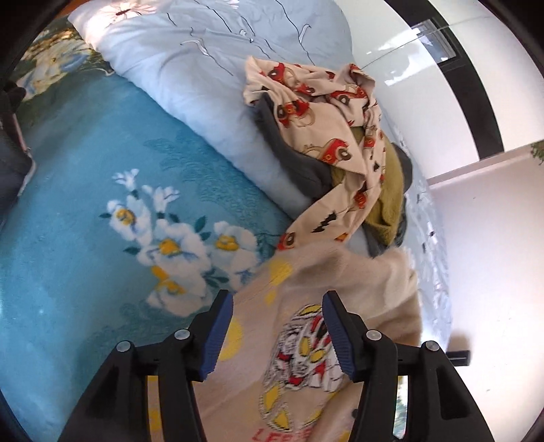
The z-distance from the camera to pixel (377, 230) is 369 millimeters.
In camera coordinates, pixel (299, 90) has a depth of 288 millimeters.
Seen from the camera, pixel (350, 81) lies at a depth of 271 millimeters.
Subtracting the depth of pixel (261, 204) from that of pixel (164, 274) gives -101 millimeters.
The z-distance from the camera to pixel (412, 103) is 990 millimeters.
